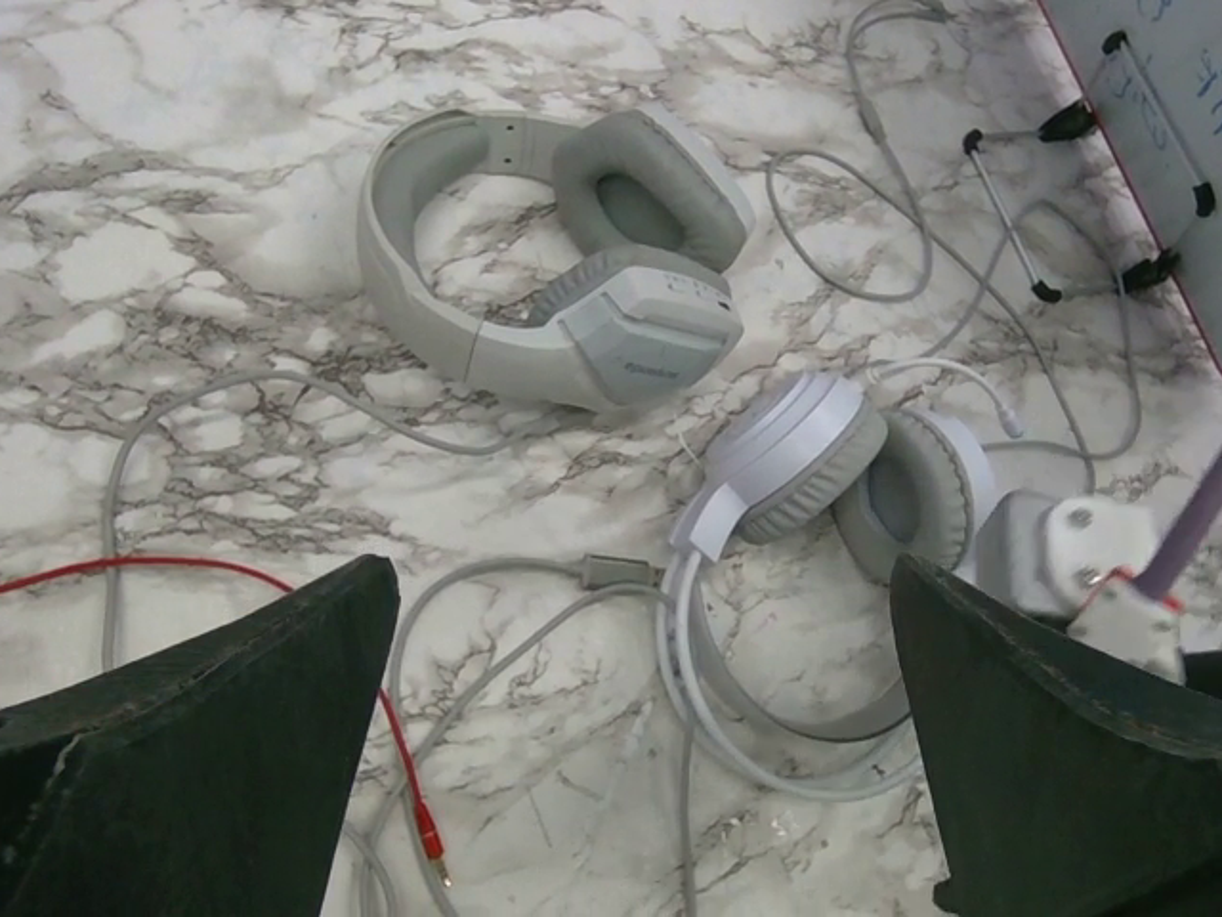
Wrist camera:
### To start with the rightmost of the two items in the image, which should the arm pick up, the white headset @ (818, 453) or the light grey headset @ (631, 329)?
The white headset

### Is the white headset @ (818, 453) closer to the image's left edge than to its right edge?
No

